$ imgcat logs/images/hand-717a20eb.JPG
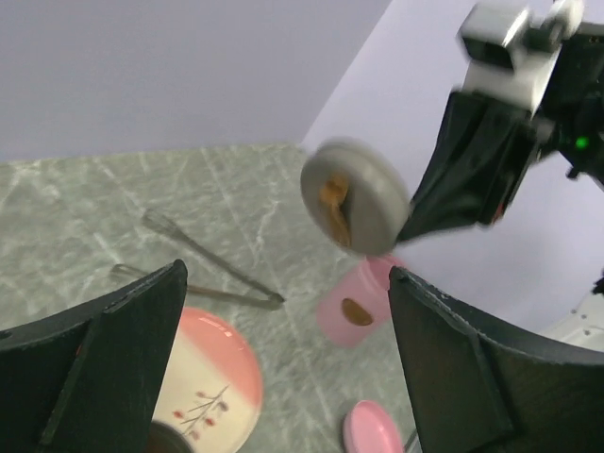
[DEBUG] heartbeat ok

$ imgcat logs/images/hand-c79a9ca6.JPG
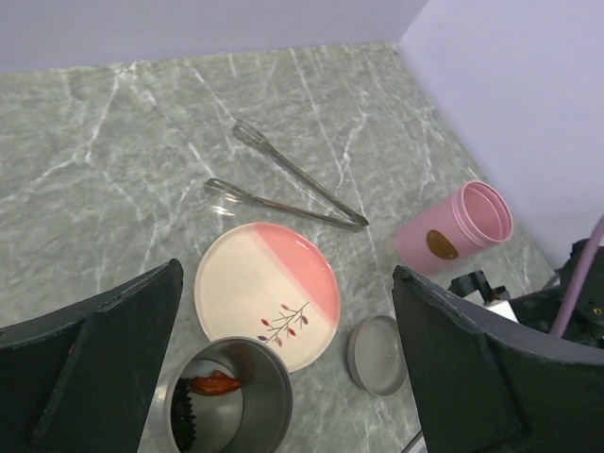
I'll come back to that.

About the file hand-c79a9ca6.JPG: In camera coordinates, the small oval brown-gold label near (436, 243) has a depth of 58.3cm.
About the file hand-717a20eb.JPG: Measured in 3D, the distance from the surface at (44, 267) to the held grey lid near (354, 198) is 43.1cm.
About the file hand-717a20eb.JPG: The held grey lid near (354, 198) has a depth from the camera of 28.5cm.
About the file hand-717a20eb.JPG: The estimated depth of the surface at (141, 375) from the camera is 10.9cm.
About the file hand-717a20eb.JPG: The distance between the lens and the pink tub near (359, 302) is 58.9cm.
